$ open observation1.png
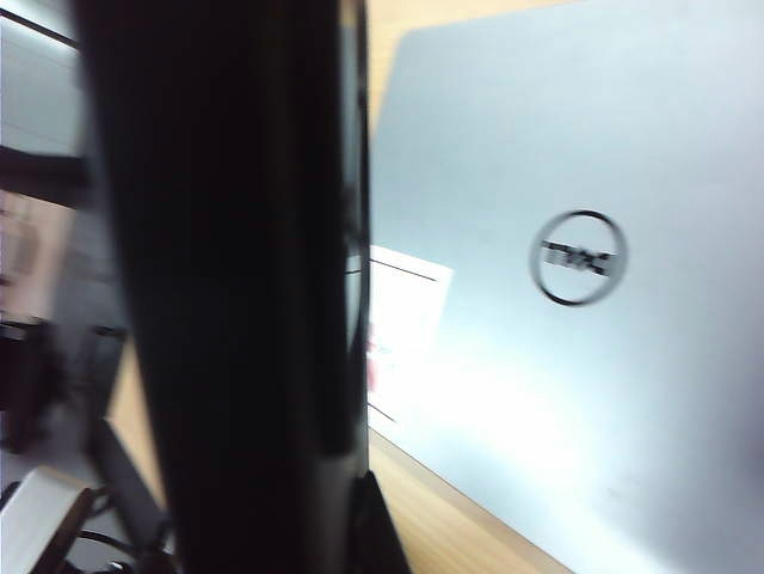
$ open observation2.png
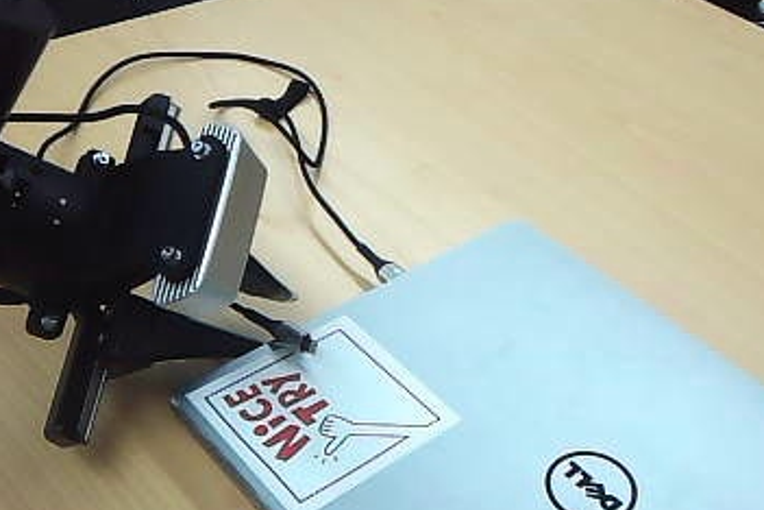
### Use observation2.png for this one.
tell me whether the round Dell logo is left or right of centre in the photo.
right

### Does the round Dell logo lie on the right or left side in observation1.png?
right

